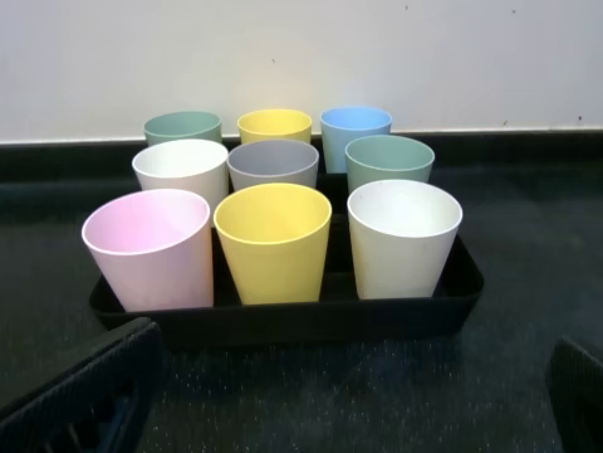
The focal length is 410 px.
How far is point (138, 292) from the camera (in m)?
0.24
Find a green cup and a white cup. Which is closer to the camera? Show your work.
Green cup: pixel (383, 156), depth ≈ 36.4 cm
White cup: pixel (406, 214), depth ≈ 29.6 cm
Compare the depths: 29.6 < 36.4
Closer: white cup
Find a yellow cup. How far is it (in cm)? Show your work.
Position in the image: (271, 215)
Edge pixels: (273, 184), (273, 302)
Apparent size = 302 - 184 = 118 px
Actual size ≈ 8.4 cm
Distance = focal length · actual size / apparent size = 410 · 8.4 / 118 = 29.2 cm
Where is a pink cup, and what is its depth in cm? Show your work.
Position in the image: (146, 232)
Edge pixels: (144, 191), (151, 309)
Apparent size = √((151 - 144)² + (309 - 191)²) = 118 px
Actual size ≈ 8.1 cm
Distance = focal length · actual size / apparent size = 410 · 8.1 / 118 = 28.1 cm
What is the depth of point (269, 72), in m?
0.44
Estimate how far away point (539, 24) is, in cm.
44.1
